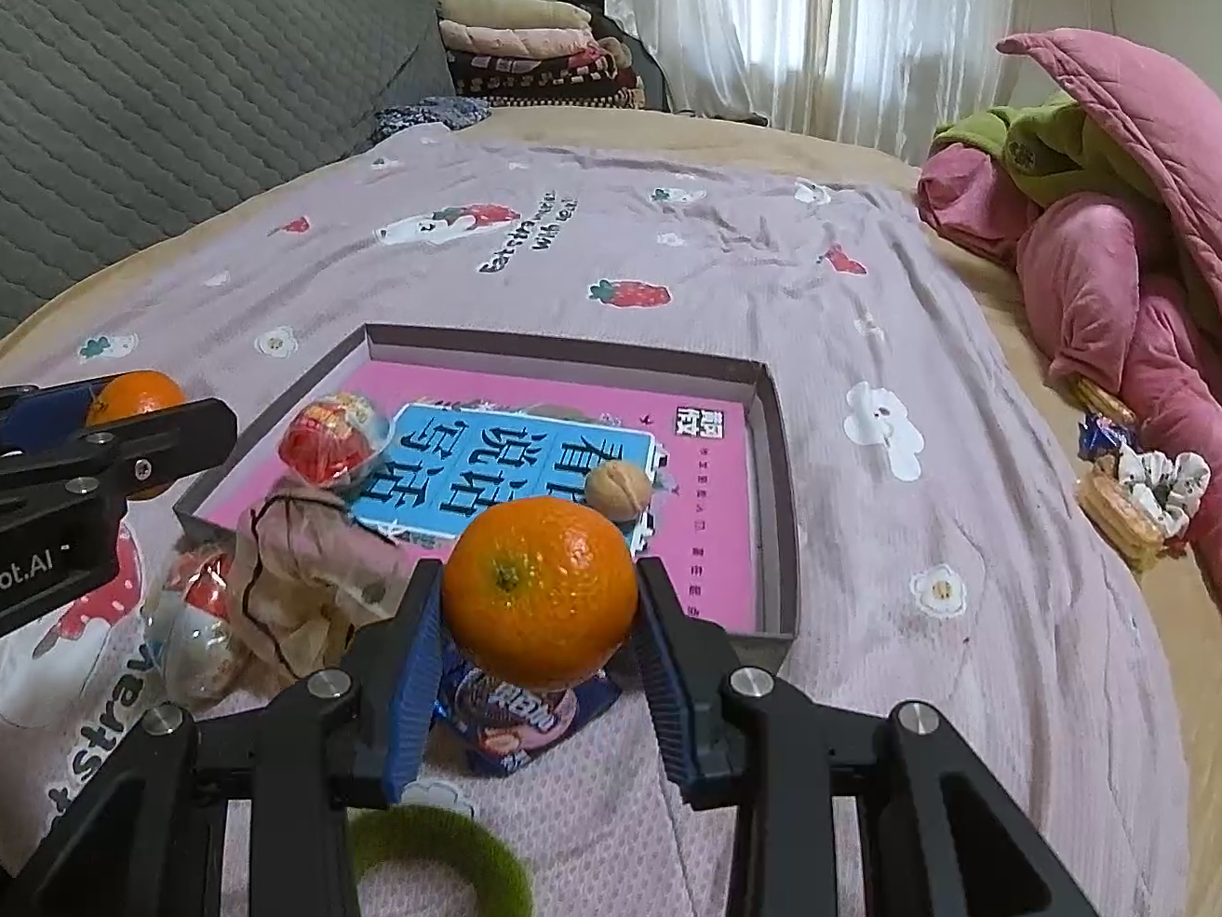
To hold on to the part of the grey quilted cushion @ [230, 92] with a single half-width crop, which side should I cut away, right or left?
right
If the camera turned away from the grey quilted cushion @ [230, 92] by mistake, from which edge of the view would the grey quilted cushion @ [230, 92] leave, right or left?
left
